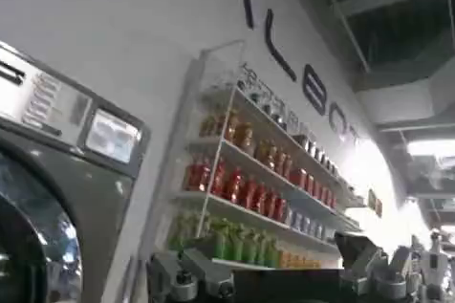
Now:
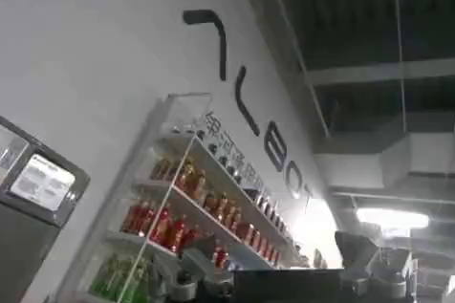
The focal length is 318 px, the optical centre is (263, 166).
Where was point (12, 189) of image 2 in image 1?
[87, 144]
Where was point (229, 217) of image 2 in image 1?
[281, 164]
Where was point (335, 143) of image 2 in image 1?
[376, 77]
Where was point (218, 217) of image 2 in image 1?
[270, 166]
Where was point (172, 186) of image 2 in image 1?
[222, 140]
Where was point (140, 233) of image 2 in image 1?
[202, 188]
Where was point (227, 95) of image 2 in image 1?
[258, 43]
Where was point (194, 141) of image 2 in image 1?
[235, 93]
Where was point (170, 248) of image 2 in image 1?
[231, 200]
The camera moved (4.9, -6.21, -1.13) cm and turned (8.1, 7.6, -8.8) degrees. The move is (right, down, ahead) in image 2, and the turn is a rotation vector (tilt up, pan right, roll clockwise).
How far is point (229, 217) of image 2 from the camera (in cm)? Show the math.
Match in image 1: (281, 164)
Lens distortion: small
With the camera's turn undone = (281, 164) rotated by (-8.1, -7.6, 8.8) degrees = (235, 209)
Shift in y = 209 - 217 = -8 px, too small to triangulate
Depth by eye ≈ 245.3 cm
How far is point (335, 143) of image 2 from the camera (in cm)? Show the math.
Match in image 1: (376, 77)
Lens distortion: small
With the camera's turn undone = (376, 77) rotated by (-8.1, -7.6, 8.8) degrees = (336, 140)
Shift in y = 140 - 143 = -3 px, too small to triangulate
Depth by eye ≈ 505.8 cm
